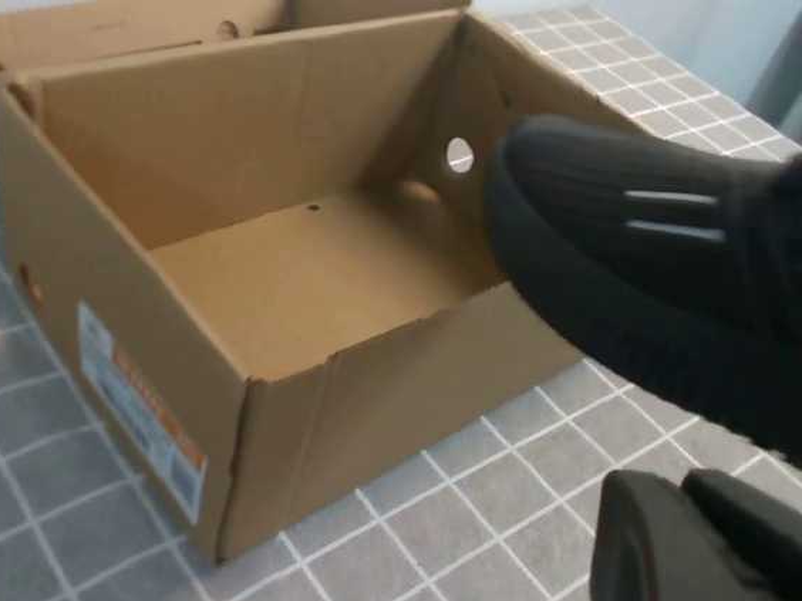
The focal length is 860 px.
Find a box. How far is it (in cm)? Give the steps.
Pixel: (250, 256)
Opposite edges: (40, 320), (493, 27)
Apparent size = sqrt((493 - 40)**2 + (320 - 27)**2) = 539 px
Physical size ~ 33.8 cm
Distance from the camera = focal length * physical size / apparent size = 860 * 33.8 / 539 = 53.9 cm
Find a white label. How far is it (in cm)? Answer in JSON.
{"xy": [124, 390], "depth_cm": 40.6}
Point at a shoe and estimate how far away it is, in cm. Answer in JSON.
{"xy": [654, 249], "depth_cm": 23.4}
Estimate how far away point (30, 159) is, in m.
0.41
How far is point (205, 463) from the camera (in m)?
0.36
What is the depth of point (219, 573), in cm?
40.0
